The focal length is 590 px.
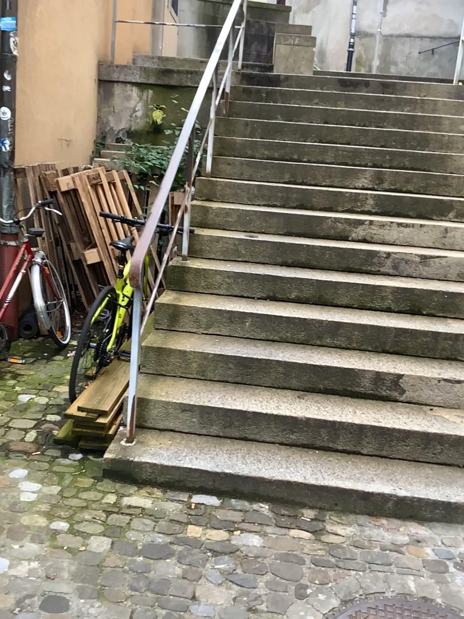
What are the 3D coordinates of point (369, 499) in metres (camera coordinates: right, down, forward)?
(0.61, 0.84, 2.63)

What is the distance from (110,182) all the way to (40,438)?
89.5 inches

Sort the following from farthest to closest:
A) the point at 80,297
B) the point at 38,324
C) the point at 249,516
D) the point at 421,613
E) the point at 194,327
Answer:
the point at 80,297
the point at 38,324
the point at 194,327
the point at 249,516
the point at 421,613

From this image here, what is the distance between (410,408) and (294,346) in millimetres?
711

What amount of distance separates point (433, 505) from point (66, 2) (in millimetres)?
4641

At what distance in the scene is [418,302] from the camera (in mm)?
3683

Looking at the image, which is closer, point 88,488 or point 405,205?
point 88,488

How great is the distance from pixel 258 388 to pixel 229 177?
2179 millimetres

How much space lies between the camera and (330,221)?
4298mm

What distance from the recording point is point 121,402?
2.88m

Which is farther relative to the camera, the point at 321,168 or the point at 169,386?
the point at 321,168

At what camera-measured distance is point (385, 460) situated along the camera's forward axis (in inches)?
111

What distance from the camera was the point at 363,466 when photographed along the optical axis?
2.77m

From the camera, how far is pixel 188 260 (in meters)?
3.87

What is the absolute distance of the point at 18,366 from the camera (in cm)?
374

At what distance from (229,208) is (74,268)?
1343 mm

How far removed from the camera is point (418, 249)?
3.97 meters

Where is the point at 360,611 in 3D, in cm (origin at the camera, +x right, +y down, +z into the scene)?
(45, 105, 207)

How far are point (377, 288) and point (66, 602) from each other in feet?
8.27

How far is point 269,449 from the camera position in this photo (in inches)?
112

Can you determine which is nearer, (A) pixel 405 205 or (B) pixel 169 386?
(B) pixel 169 386

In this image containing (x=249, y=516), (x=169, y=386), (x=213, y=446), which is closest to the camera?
(x=249, y=516)

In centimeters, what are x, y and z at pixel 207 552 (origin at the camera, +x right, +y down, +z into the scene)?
(-9, 93, 227)
